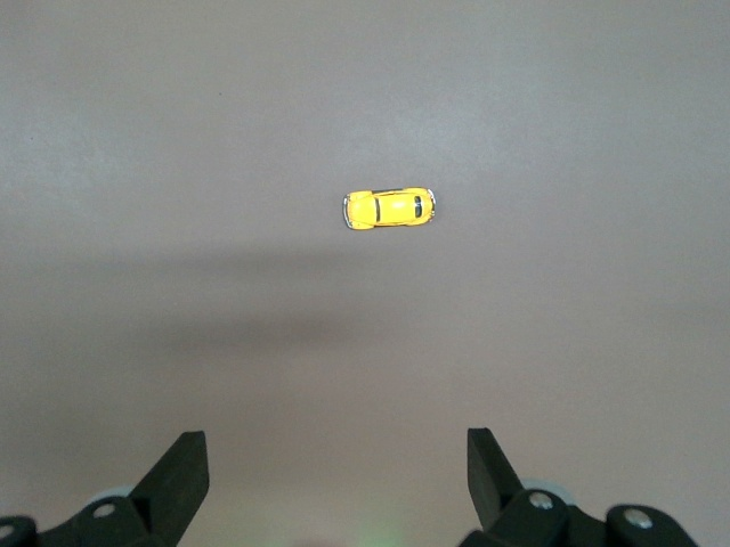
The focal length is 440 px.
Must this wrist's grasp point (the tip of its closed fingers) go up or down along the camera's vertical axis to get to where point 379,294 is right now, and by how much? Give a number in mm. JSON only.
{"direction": "up", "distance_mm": 34}

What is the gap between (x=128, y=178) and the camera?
0.552 m

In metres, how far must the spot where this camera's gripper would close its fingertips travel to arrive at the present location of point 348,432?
0.484

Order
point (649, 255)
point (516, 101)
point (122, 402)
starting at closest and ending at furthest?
point (516, 101), point (649, 255), point (122, 402)

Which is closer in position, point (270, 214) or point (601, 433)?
point (270, 214)

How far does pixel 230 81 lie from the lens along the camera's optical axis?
1.733ft

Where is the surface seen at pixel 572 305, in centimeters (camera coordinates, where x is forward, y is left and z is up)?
(58.1, -27.0, -4.1)

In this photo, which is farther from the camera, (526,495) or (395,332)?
(395,332)

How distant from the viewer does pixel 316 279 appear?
0.577 metres

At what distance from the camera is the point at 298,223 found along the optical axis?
563 mm

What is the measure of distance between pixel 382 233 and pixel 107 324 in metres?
0.389

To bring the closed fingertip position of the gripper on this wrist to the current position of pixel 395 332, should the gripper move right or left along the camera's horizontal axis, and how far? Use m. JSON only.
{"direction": "right", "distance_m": 0.047}

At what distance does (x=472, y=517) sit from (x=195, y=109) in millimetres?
677

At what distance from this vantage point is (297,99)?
0.532 metres

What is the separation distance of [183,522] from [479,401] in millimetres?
534

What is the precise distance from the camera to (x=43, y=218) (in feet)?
1.844

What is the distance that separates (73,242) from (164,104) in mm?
216

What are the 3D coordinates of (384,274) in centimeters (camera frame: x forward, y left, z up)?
(57.5, -2.2, 0.2)

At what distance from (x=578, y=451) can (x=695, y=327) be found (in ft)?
0.759

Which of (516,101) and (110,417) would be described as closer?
(516,101)

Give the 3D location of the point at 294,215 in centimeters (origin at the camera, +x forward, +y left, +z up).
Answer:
(56.1, 9.3, 7.5)

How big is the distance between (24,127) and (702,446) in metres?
0.998

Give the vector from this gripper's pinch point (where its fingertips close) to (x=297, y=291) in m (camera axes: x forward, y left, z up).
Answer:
(0.416, 0.082, 0.039)

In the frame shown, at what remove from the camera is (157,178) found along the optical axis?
552mm

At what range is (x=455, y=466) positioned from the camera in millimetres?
630

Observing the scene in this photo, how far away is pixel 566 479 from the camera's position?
2.072ft

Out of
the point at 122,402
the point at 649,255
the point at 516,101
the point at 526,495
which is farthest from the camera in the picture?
the point at 122,402
